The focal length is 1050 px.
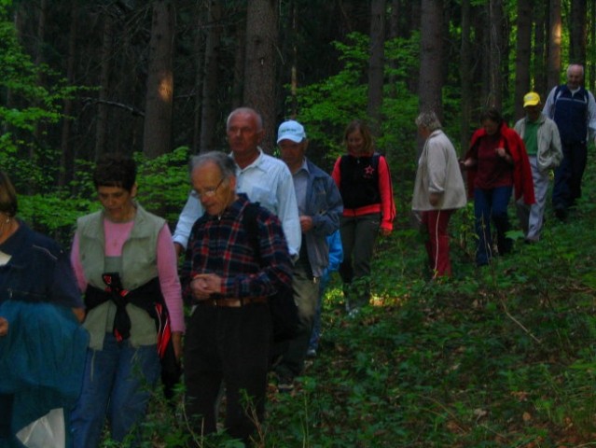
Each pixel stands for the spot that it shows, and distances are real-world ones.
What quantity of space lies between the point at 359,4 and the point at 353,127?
22.1 m

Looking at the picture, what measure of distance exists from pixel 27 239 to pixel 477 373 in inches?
150

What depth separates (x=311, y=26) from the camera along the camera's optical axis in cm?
2955

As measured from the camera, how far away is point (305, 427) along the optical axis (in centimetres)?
638

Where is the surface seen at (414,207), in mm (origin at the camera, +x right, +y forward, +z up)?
(1234, 11094, 173)

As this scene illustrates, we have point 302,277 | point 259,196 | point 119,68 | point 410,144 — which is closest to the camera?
point 259,196

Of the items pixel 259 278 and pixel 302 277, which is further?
pixel 302 277

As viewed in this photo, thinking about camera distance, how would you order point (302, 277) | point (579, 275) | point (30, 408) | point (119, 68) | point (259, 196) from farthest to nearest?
point (119, 68) > point (579, 275) > point (302, 277) > point (259, 196) > point (30, 408)

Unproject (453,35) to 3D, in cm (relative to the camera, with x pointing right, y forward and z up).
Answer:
(477, 3209, 578)

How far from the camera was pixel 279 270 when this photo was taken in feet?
17.0

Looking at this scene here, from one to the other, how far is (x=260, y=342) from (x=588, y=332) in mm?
3181

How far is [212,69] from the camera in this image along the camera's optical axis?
2086 cm

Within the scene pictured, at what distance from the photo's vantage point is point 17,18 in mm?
28750

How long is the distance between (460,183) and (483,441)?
561 cm

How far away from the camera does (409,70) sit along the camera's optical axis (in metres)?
26.7

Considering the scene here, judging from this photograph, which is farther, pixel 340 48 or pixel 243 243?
pixel 340 48

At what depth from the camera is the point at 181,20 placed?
24.3 metres

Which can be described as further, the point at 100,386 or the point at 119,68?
the point at 119,68

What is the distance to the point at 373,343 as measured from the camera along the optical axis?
8789 mm

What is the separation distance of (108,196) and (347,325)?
4608 mm

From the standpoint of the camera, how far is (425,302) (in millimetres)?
9906

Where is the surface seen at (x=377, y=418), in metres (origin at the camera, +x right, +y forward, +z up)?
(0.50, 6.61, -1.23)

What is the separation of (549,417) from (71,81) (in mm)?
26727
